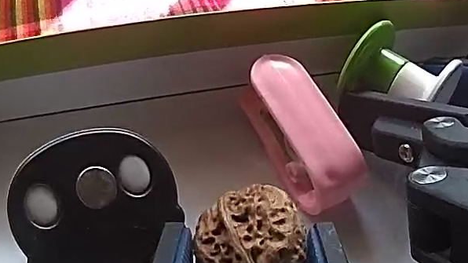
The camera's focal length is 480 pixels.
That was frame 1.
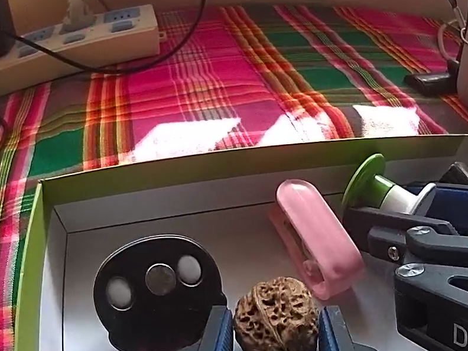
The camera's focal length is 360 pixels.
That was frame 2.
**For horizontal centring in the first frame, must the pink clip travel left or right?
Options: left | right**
left

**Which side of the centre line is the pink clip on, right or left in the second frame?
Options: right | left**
right

